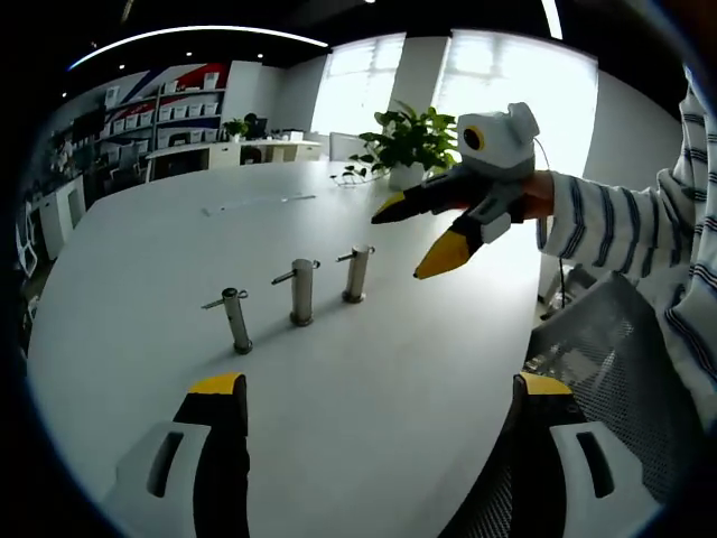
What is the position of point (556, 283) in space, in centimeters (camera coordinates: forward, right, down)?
(96.1, 93.3, 4.4)

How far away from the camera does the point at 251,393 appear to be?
0.496 feet

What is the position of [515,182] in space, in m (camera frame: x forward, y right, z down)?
(0.186, 0.135, -0.088)

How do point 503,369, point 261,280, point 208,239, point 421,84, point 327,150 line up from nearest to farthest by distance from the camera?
1. point 503,369
2. point 261,280
3. point 208,239
4. point 421,84
5. point 327,150

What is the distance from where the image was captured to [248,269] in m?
0.281

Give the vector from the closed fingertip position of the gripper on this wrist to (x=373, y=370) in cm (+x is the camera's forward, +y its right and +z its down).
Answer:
(8.6, -0.5, 2.8)

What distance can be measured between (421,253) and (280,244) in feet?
0.807

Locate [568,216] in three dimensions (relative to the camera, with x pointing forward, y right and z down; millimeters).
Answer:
(186, 208, -62)

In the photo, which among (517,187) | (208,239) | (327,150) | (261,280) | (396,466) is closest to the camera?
(396,466)

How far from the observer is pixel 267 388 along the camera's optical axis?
0.160 m

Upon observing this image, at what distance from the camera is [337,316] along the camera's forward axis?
25.0 centimetres

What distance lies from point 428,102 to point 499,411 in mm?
2922

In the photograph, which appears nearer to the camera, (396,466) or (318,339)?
(396,466)

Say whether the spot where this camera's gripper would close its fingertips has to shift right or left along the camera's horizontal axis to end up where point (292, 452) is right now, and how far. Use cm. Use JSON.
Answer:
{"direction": "left", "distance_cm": 6.0}

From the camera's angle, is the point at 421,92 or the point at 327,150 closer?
the point at 421,92

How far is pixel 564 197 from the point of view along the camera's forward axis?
0.608ft

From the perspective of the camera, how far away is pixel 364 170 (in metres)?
0.724

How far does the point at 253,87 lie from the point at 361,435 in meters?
5.864

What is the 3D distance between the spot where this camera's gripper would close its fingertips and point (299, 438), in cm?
8.4

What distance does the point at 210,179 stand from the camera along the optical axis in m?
0.622

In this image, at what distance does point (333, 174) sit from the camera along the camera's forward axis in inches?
36.80

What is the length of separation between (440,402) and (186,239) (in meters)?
0.432

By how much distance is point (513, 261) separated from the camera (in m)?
0.518

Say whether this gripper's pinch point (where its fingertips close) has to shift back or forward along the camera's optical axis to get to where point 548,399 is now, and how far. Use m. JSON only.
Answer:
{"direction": "back", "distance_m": 0.048}

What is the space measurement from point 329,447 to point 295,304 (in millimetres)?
132

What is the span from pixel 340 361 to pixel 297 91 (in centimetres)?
533.4

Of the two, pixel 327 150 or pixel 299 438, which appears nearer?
pixel 299 438
